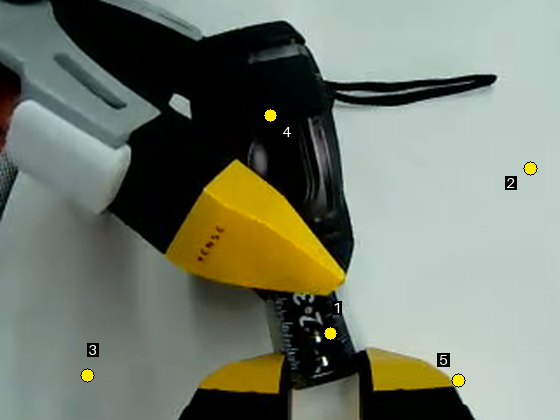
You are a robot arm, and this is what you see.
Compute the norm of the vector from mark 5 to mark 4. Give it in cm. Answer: Somewhere around 11.2 cm.
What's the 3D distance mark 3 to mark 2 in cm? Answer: Around 24.0 cm, point to point.
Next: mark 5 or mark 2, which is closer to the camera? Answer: The nearer one is mark 5.
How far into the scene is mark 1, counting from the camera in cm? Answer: Approximately 11.8 cm.
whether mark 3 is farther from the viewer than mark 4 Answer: yep
